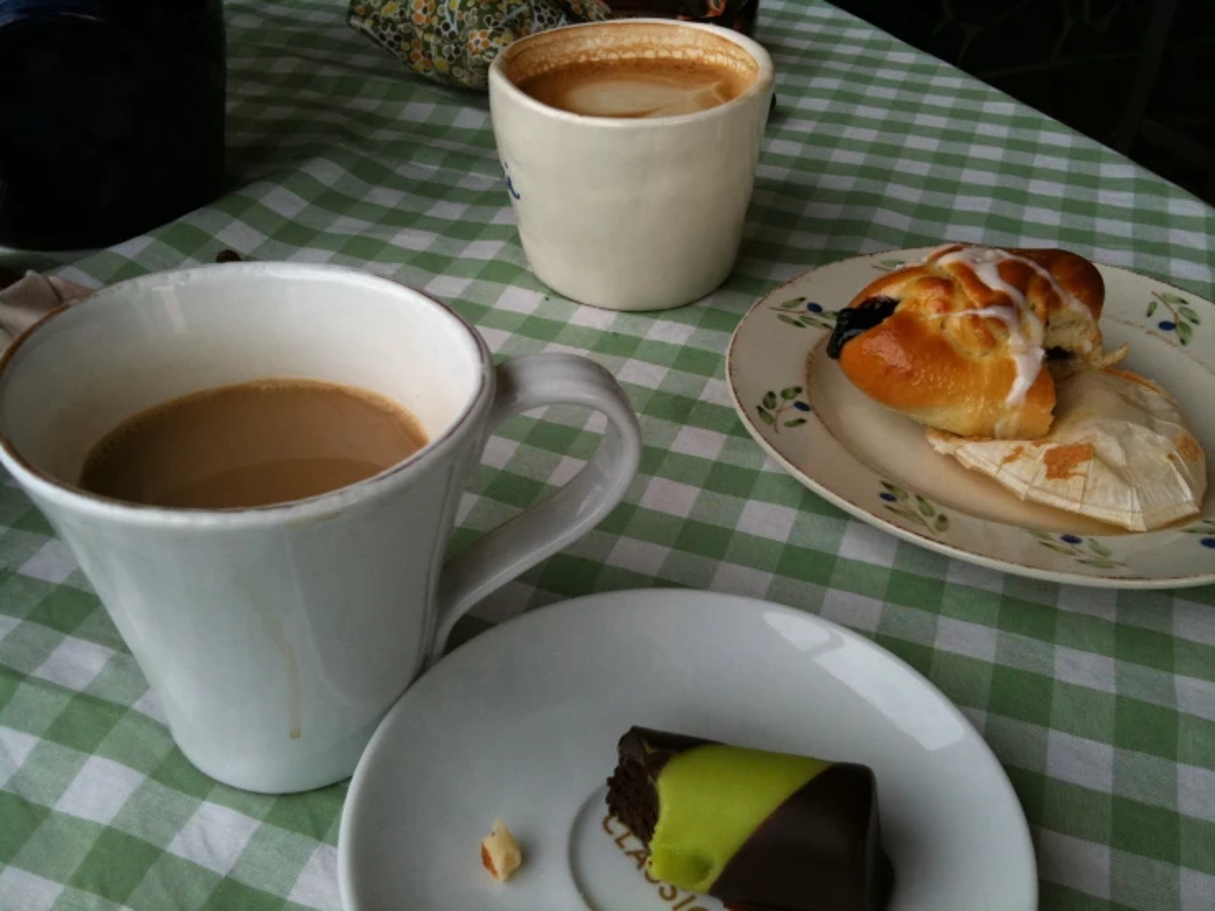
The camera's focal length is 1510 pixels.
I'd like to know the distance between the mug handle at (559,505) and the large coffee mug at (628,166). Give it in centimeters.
15.4
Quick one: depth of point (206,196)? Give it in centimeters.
54.1
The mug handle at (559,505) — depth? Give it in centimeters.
34.3
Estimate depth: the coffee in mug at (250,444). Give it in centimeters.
33.4
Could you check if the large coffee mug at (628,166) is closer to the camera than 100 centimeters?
Yes.
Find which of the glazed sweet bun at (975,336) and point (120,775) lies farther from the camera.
glazed sweet bun at (975,336)
